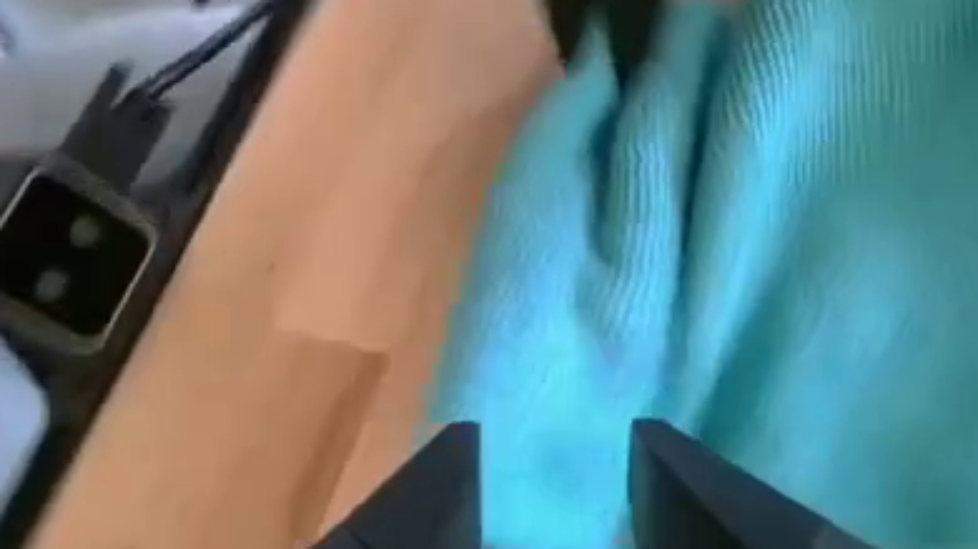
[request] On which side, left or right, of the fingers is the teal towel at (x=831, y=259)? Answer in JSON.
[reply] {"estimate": "right"}
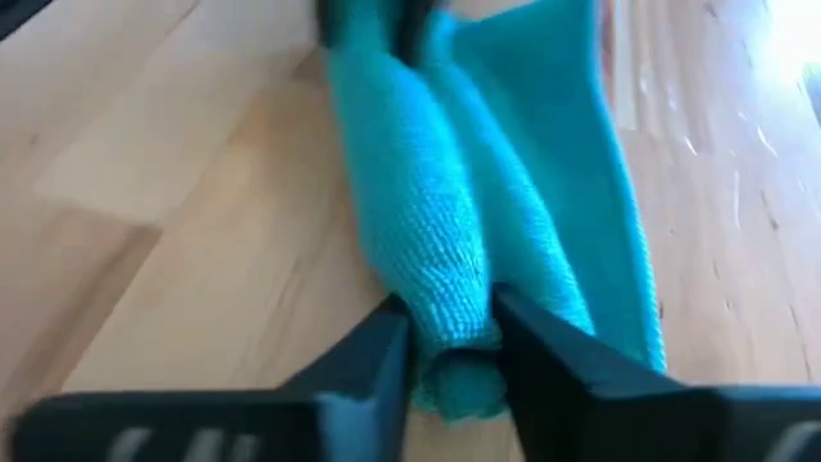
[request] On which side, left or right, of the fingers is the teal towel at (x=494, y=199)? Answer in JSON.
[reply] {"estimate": "right"}
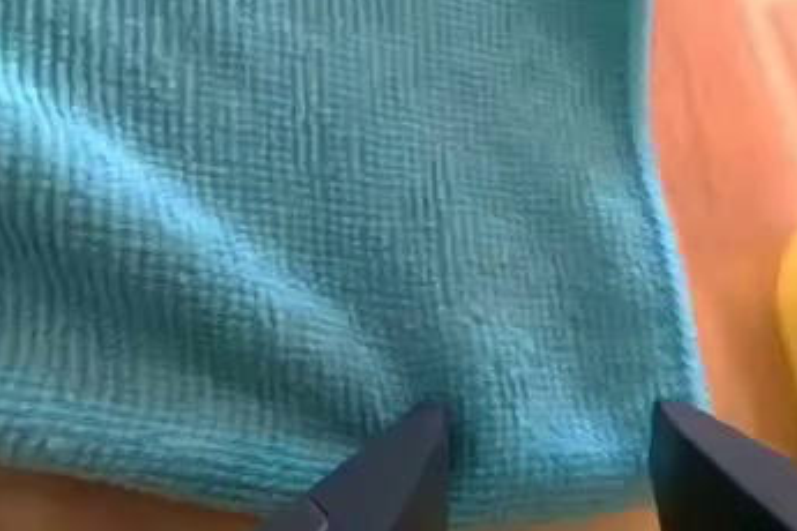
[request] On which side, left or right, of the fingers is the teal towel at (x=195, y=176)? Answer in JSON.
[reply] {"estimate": "left"}
